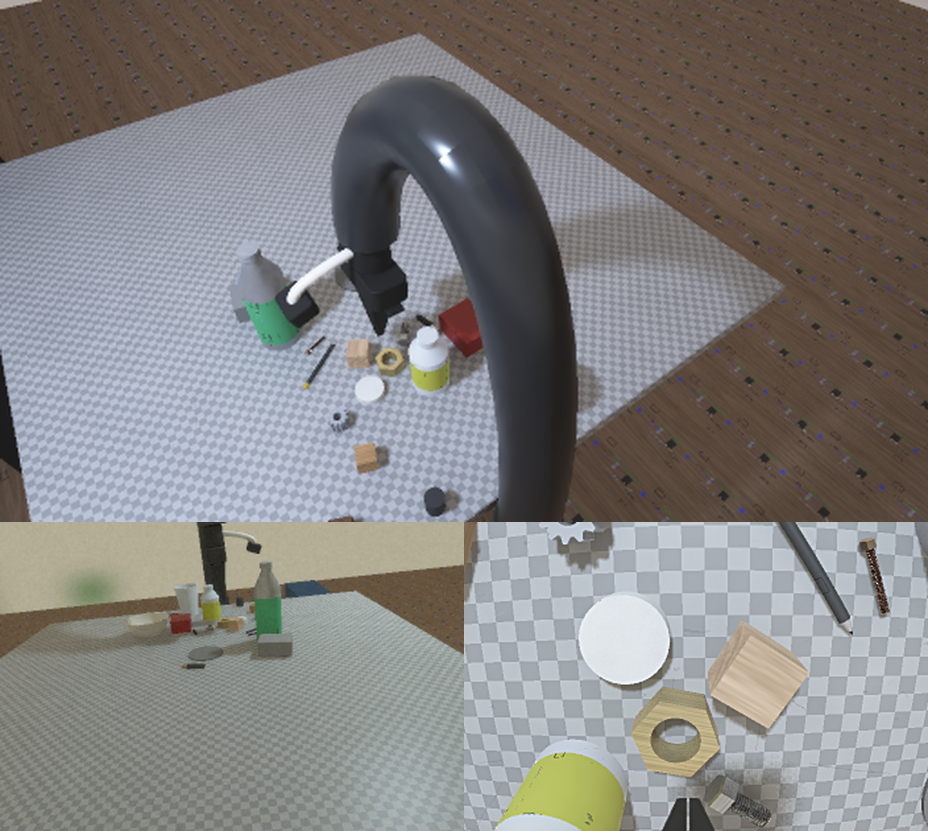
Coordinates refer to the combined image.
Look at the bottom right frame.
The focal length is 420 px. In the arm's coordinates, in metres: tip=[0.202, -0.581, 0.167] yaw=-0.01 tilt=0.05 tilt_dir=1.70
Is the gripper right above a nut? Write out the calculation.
Nut: at (671, 752)
Spot straight below the gripper: (688, 713)
Offset right in the picture ≈ -0.009 m
Offset up in the picture ≈ -0.017 m
Picture right, in the arm's axes = (cos(yaw), sin(yaw)) = (cos(-0.01), sin(-0.01)) = (1.000, -0.010)
Picture up, in the arm's axes = (-sin(yaw), cos(yaw)) = (0.010, 1.000)
Move = offset right × picture right + offset up × picture up = -0.009 × (1.000, -0.010) + (-0.017) × (0.010, 1.000) = (-0.009, -0.017) m
Target = tip + move = (0.202, -0.581) + (-0.009, -0.017) = (0.193, -0.598) m
Distance to move = √((-0.009)² + (-0.017)²) = 0.019 m
Lined up (within 0.02 m)? 0.019 < 0.02, so yes
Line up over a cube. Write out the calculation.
Cube: at (755, 675)
Spot straight below the gripper: (688, 713)
Offset right in the picture ≈ 0.029 m
Offset up in the picture ≈ 0.032 m
Picture right, in the arm's axes = (cos(yaw), sin(yaw)) = (cos(-0.01), sin(-0.01)) = (1.000, -0.010)
Picture up, in the arm's axes = (-sin(yaw), cos(yaw)) = (0.010, 1.000)
Move = offset right × picture right + offset up × picture up = 0.029 × (1.000, -0.010) + 0.032 × (0.010, 1.000) = (0.029, 0.032) m
Target = tip + move = (0.202, -0.581) + (0.029, 0.032) = (0.231, -0.549) m
Distance to move = √(0.029² + 0.032²) = 0.043 m
Lined up already (within 0.02 m)? 0.043 ≥ 0.02, so no
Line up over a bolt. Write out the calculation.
Bolt: at (729, 798)
Spot straight below the gripper: (688, 713)
Offset right in the picture ≈ 0.021 m
Offset up in the picture ≈ -0.042 m
Picture right, in the arm's axes = (cos(yaw), sin(yaw)) = (cos(-0.01), sin(-0.01)) = (1.000, -0.010)
Picture up, in the arm's axes = (-sin(yaw), cos(yaw)) = (0.010, 1.000)
Move = offset right × picture right + offset up × picture up = 0.021 × (1.000, -0.010) + (-0.042) × (0.010, 1.000) = (0.021, -0.042) m
Target = tip + move = (0.202, -0.581) + (0.021, -0.042) = (0.223, -0.623) m
Distance to move = √(0.021² + (-0.042)²) = 0.047 m
Lined up already (within 0.02 m)? 0.047 ≥ 0.02, so no
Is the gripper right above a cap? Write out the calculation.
Cap: at (625, 637)
Spot straight below the gripper: (688, 713)
Offset right in the picture ≈ -0.029 m
Offset up in the picture ≈ 0.045 m
Picture right, in the arm's axes = (cos(yaw), sin(yaw)) = (cos(-0.01), sin(-0.01)) = (1.000, -0.010)
Picture up, in the arm's axes = (-sin(yaw), cos(yaw)) = (0.010, 1.000)
Move = offset right × picture right + offset up × picture up = -0.029 × (1.000, -0.010) + 0.045 × (0.010, 1.000) = (-0.029, 0.045) m
Target = tip + move = (0.202, -0.581) + (-0.029, 0.045) = (0.173, -0.536) m
Distance to move = √((-0.029)² + 0.045²) = 0.054 m
Lined up (within 0.02 m)? 0.054 ≥ 0.02, so no
